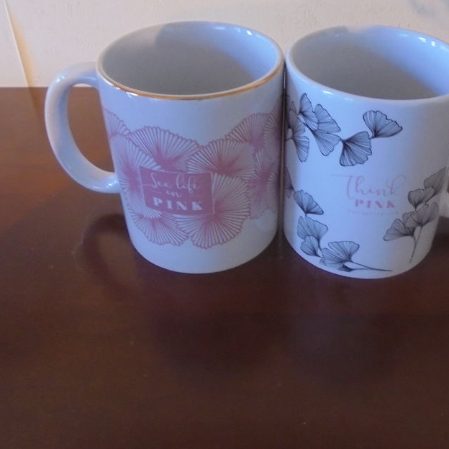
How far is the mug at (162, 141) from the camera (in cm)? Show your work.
Edge pixels: (170, 22), (171, 271)
Actual span ~ 12.3 cm
Span in the image = sqrt((171 - 170)**2 + (271 - 22)**2) = 249 px
Focal length ~ 540 px
Distance = focal length * actual span / span in the image = 540 * 12.3 / 249 = 26.7 cm
